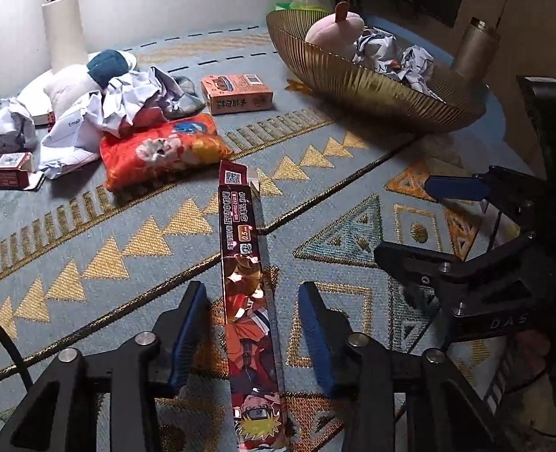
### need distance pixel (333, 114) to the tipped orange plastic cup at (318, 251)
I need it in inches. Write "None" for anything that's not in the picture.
None

